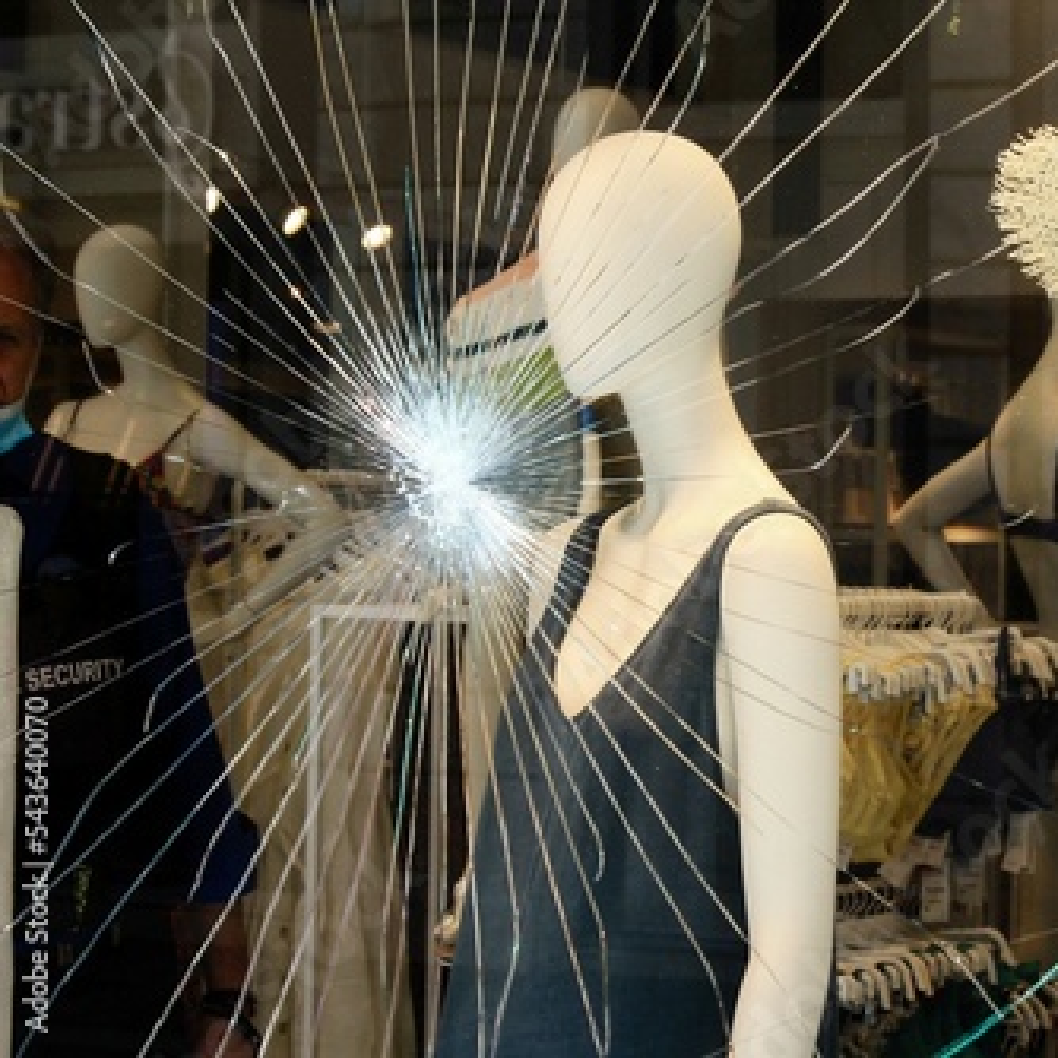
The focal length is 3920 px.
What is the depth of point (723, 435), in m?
3.316
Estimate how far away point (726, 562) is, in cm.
327.8
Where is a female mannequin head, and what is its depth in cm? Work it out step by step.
Pixel: (638, 261)
Edges: (612, 391), (660, 134)
Size in pixels = sqrt((660 - 612)^2 + (391 - 134)^2) = 261 px
Physical size: about 22.1 cm
Depth = focal length * physical size / size in pixels = 3920 * 22.1 / 261 = 331.9 cm
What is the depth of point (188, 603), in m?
3.679
